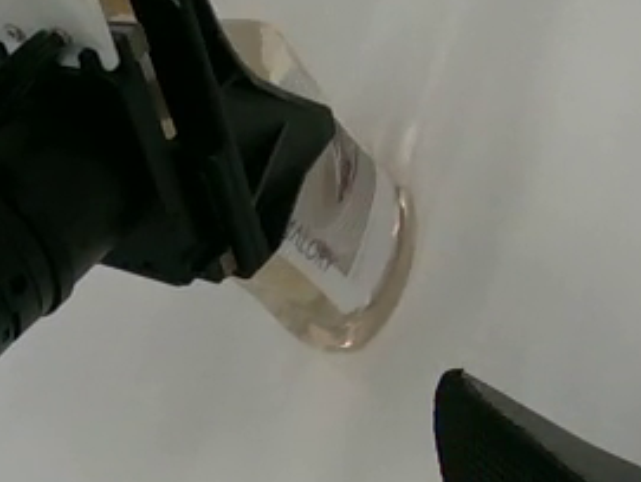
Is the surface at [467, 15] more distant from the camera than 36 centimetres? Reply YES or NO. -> YES
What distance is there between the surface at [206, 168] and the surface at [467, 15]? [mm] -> Straight-line distance, the surface at [206, 168] to the surface at [467, 15]: 247 millimetres.
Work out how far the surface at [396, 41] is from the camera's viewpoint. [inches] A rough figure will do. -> The z-distance from the camera to the surface at [396, 41] is 20 inches.
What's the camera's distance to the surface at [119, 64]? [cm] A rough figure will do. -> The range from the camera to the surface at [119, 64] is 25 centimetres.
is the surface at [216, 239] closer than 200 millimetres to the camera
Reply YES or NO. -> NO
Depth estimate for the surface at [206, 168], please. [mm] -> The estimated depth of the surface at [206, 168] from the camera is 274 millimetres.
